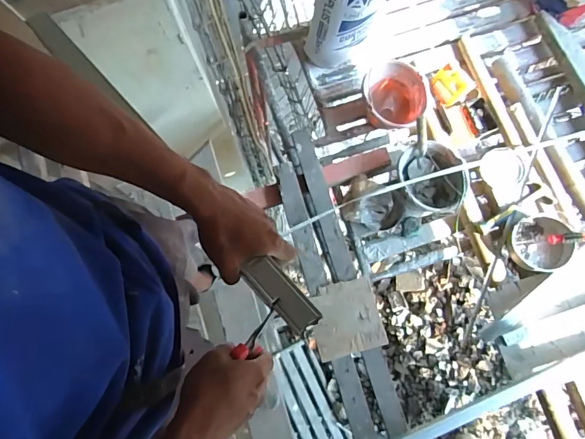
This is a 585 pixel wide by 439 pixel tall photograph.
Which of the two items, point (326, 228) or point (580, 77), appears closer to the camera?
point (326, 228)

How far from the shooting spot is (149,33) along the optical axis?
1165 millimetres

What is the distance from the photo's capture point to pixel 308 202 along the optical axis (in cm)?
145.8

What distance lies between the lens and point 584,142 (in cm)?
154.2

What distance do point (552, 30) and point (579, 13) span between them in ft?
0.315

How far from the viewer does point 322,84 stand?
1631 mm

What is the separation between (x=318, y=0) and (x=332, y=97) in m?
0.402

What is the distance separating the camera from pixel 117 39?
1.161 metres

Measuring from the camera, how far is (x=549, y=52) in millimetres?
1610

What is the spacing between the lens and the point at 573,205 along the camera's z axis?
1523 mm

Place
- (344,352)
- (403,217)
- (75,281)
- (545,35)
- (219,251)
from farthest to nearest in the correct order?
(545,35)
(403,217)
(344,352)
(219,251)
(75,281)

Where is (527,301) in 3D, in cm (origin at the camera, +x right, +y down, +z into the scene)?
(77.5, 27.1, 131.6)

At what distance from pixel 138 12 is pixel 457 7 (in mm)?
1324

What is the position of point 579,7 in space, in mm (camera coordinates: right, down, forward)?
(1101, -812, 1531)

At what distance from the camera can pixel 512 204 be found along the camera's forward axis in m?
1.401

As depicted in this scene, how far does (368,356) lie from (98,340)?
3.712 ft

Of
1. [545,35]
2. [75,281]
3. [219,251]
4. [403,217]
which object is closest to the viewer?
[75,281]

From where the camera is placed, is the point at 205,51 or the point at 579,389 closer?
the point at 579,389

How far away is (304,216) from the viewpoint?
4.638ft

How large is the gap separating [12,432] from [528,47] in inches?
77.50

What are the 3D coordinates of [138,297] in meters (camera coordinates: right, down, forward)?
(-0.153, 0.078, 0.398)

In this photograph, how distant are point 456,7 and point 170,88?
1243 mm

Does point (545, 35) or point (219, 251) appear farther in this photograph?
point (545, 35)
